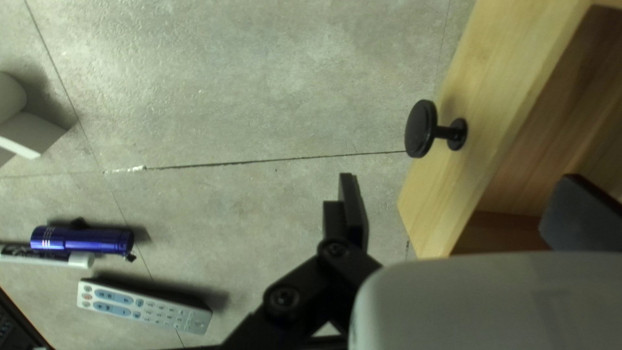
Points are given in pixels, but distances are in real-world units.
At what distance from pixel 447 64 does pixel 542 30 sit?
5.82 inches

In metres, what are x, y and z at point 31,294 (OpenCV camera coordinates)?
(-0.334, 0.142, 0.413)

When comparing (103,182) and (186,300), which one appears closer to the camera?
(103,182)

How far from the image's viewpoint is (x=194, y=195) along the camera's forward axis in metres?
0.35

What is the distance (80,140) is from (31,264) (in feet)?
0.61

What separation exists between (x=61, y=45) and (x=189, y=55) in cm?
9.4

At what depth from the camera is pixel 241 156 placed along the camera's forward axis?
0.32 m

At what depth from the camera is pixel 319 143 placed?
32.2cm

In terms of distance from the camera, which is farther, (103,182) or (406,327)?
(103,182)

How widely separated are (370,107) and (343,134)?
3.4 cm

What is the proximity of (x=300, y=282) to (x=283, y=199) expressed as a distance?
0.26 metres

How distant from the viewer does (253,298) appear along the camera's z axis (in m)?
0.45

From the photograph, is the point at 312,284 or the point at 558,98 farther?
the point at 558,98

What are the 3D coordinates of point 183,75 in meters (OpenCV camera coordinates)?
(-0.103, -0.080, 0.279)

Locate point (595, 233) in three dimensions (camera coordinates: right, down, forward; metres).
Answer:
(0.103, 0.021, 0.125)

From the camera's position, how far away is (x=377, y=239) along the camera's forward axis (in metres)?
0.40

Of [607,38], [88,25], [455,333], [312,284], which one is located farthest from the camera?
[88,25]

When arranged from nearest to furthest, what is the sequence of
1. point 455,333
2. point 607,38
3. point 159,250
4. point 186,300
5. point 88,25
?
point 455,333 < point 607,38 < point 88,25 < point 159,250 < point 186,300

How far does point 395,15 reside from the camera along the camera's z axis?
263 mm

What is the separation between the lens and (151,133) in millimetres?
306

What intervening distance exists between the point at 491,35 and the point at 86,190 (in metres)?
0.36

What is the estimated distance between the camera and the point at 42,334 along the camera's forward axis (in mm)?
459

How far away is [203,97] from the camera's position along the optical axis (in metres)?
0.29
